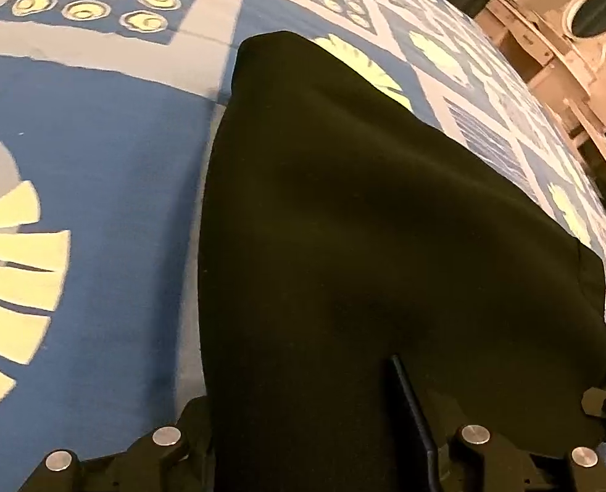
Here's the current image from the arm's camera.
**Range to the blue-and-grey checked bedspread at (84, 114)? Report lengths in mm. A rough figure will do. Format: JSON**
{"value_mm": 156}

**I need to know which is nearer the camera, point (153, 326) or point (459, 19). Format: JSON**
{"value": "point (153, 326)"}

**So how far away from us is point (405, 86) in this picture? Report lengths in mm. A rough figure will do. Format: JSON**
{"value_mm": 374}

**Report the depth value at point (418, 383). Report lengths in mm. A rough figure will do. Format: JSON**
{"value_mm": 98}

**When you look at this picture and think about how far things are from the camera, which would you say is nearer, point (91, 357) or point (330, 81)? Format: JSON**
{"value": "point (91, 357)"}

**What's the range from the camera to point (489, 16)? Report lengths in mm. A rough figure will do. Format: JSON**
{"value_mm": 2317}

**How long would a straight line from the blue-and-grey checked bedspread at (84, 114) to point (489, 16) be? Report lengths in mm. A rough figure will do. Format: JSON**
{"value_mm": 3178}

